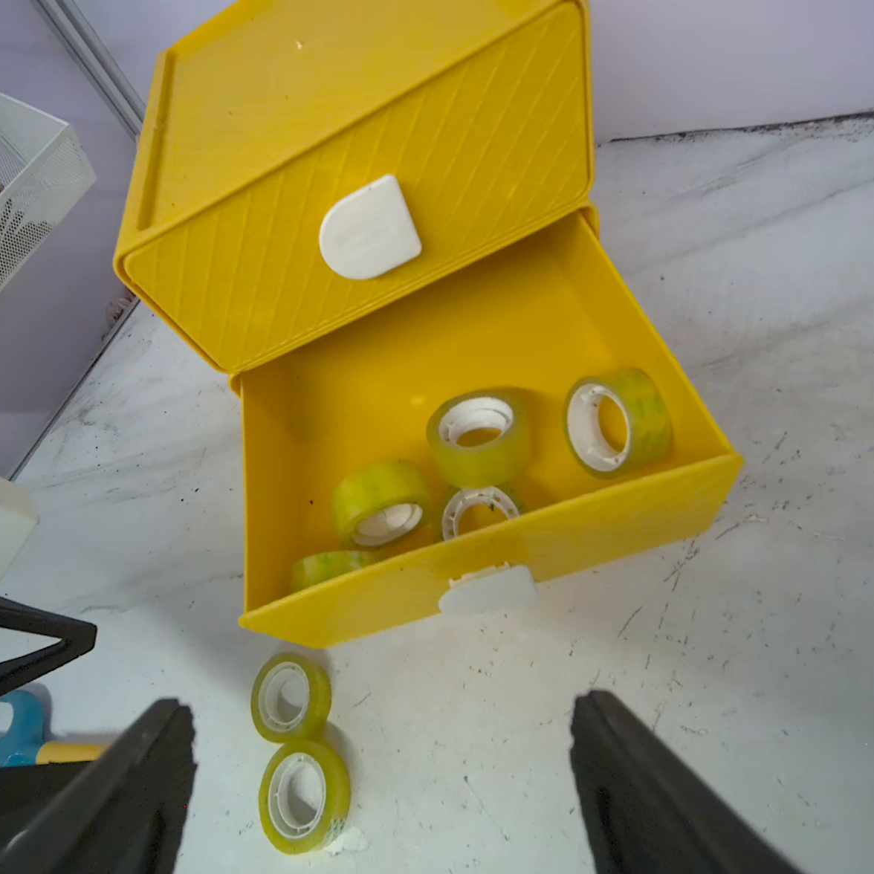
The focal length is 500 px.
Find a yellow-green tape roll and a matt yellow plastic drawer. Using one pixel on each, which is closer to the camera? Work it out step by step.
Yellow-green tape roll: pixel (304, 800), depth: about 28.3 cm
Matt yellow plastic drawer: pixel (308, 100), depth: about 20.3 cm
Depths: 20.3 < 28.3
Closer to the camera: matt yellow plastic drawer
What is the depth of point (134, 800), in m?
0.075
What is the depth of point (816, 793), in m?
0.210
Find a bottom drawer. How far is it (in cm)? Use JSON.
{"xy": [531, 320], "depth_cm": 28.1}
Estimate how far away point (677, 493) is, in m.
0.165
